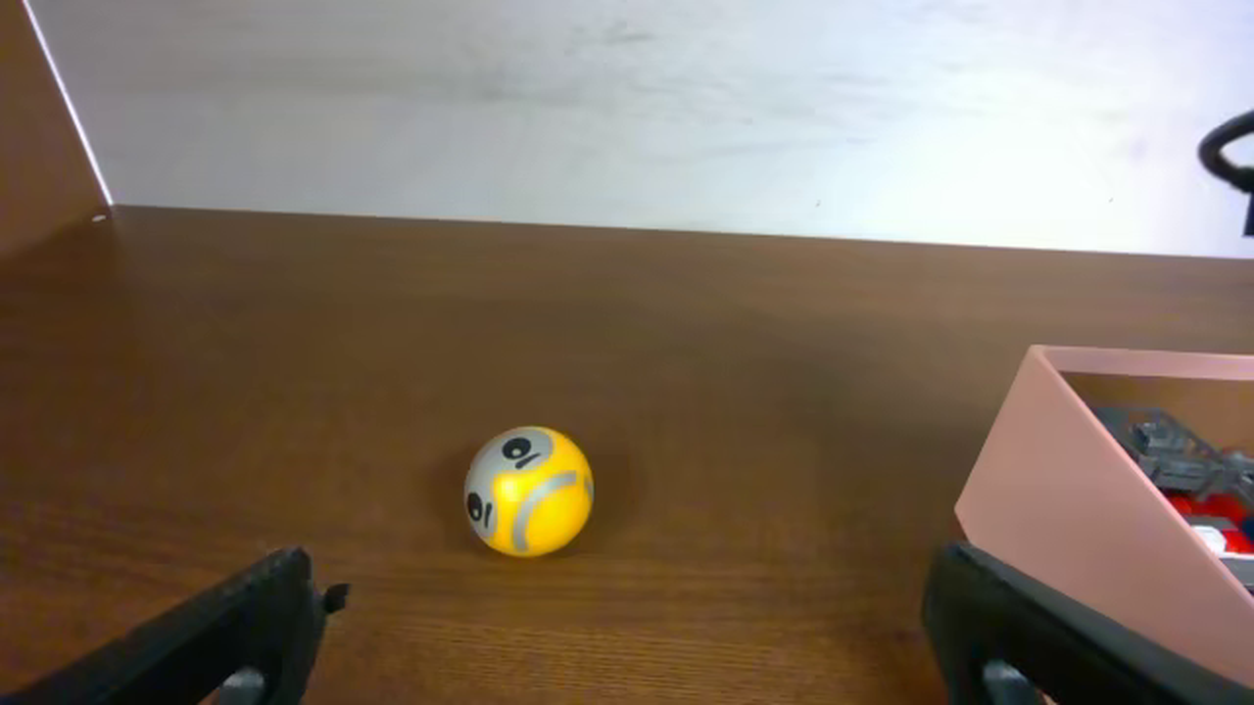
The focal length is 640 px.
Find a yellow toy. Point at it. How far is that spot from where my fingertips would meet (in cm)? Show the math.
Where the fingertips would meet: at (624, 579), depth ≈ 9.5 cm
Yellow toy: at (530, 480), depth ≈ 27.4 cm
Ahead = object depth − fingertip depth = 27.4 − 9.5 = 17.9 cm
Right of the fingertips ≈ -4.2 cm
Down from the fingertips ≈ 2.1 cm
Total distance = √(ahead² + right² + down²) = √(17.9² + (-4.2)² + 2.1²) = 18.5 cm
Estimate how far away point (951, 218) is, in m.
0.597
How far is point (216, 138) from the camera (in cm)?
59.9
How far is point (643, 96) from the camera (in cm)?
55.6
